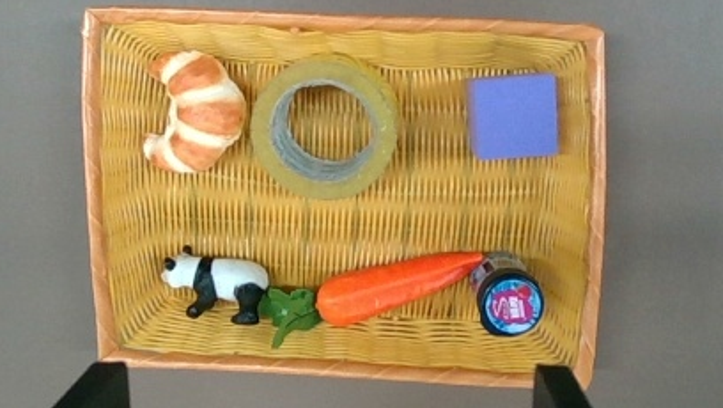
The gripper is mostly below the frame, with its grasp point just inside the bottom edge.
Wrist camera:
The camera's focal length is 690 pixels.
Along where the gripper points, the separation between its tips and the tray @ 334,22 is 0.360 m.
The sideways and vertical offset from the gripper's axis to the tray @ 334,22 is 0.020 m left and 0.123 m up.
